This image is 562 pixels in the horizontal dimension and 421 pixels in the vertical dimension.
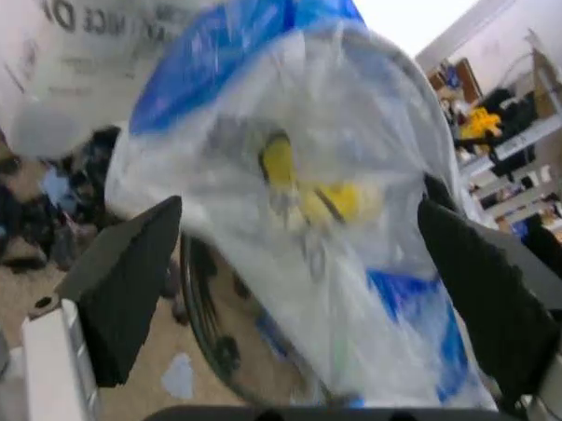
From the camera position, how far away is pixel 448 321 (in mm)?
257

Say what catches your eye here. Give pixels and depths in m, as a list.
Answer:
- bag (294,169): 0.259 m

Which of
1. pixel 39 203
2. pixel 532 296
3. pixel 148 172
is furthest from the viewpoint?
pixel 39 203

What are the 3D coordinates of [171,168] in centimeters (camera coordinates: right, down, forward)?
(-8.0, -2.3, 21.8)

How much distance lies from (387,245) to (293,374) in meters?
0.51

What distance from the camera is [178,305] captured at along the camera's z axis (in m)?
0.56

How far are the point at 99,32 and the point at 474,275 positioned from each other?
0.28 meters

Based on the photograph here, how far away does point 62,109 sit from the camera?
238 mm

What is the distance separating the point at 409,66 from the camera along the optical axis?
22.8cm

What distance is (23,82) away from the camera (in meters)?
0.22

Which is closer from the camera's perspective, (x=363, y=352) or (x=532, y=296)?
(x=532, y=296)

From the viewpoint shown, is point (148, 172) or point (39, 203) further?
point (39, 203)

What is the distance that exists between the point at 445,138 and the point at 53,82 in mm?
312

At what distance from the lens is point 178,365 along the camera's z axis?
0.52m

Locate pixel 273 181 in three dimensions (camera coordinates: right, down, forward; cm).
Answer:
(-0.6, -1.8, 25.2)

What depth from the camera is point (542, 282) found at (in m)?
0.08

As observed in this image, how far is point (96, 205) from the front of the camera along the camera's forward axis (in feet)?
1.63

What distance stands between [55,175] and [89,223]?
7.4 centimetres
